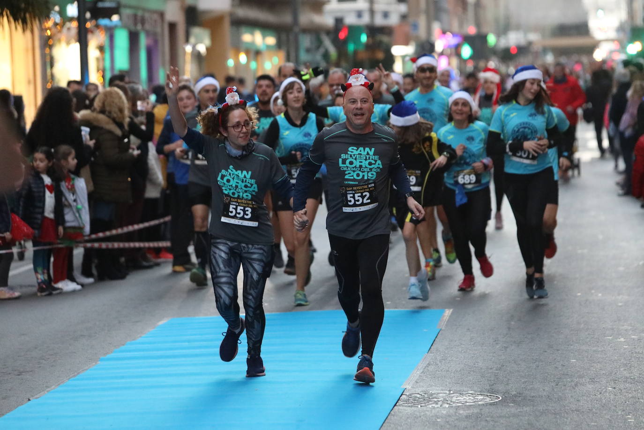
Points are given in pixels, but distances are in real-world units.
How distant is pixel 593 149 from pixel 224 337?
26383 millimetres

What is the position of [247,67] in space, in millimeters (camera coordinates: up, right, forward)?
(5851, -2949, 48438)

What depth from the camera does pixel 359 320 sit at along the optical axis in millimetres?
7941

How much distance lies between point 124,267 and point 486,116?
5467 millimetres

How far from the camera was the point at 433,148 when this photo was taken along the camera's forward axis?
10938mm

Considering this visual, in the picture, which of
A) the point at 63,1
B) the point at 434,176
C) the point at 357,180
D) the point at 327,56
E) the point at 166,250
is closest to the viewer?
the point at 357,180

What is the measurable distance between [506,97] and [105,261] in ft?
15.8

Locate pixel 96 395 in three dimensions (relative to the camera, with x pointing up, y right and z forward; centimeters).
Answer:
(-111, -139, 754)

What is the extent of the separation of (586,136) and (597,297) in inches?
1204

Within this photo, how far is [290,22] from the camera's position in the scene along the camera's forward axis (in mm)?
55031

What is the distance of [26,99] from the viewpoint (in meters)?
26.4

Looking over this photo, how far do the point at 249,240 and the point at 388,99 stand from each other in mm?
8557

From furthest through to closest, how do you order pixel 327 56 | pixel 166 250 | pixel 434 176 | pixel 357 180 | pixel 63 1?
pixel 327 56
pixel 63 1
pixel 166 250
pixel 434 176
pixel 357 180

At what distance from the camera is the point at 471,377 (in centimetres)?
763

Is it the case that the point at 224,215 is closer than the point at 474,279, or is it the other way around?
the point at 224,215

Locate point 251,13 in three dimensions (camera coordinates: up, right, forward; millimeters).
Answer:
(7955, -2769, 48219)

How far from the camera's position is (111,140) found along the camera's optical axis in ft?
42.6

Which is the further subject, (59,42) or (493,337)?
(59,42)

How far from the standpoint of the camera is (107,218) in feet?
42.9

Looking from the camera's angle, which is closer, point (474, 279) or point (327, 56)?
point (474, 279)

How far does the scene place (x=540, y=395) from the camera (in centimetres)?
710

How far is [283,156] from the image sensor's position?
37.3 ft

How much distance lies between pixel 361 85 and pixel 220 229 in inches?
50.1
